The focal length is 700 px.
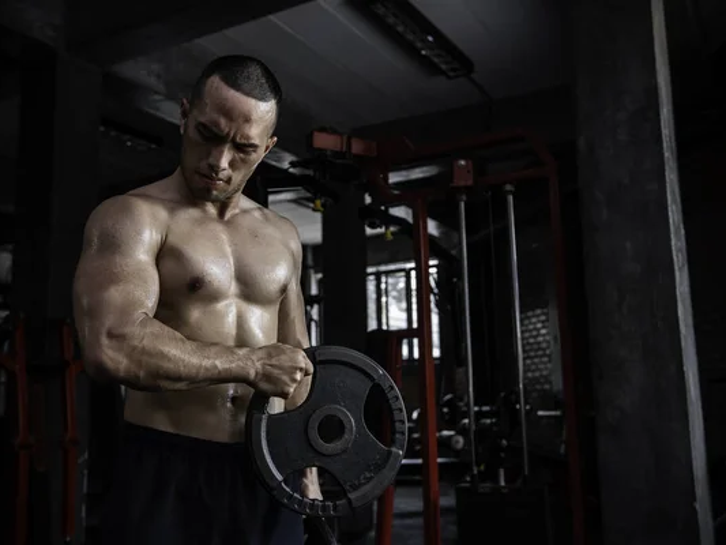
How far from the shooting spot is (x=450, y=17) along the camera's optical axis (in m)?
3.75

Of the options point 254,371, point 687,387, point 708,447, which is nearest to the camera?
point 254,371

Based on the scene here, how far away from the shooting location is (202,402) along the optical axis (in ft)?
3.97

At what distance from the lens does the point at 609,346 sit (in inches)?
84.6

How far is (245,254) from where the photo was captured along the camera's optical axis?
1.29 m

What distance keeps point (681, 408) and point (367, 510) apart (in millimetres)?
2601

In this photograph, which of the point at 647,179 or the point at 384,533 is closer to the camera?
the point at 647,179

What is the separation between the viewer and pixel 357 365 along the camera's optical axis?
1.14m

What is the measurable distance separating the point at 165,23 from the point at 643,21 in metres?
1.98

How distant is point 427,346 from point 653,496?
92 cm

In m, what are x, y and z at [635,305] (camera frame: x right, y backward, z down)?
(0.83, -2.12, 0.10)

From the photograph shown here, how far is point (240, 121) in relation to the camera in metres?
1.17

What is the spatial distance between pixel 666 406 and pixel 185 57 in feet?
10.4

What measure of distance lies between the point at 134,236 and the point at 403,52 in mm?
3347

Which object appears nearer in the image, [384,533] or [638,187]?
[638,187]

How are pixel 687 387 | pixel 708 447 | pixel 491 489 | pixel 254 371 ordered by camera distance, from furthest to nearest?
pixel 708 447, pixel 491 489, pixel 687 387, pixel 254 371

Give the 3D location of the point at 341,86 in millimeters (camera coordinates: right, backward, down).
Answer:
(-143, -4583, -1215)

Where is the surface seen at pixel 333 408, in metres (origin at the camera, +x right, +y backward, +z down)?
(-0.05, -1.11, 0.22)

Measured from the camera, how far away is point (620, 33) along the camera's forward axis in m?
2.27

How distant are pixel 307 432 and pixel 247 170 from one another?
467 mm

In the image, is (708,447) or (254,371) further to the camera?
(708,447)

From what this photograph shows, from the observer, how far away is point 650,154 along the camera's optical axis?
2.14 meters

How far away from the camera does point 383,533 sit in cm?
270
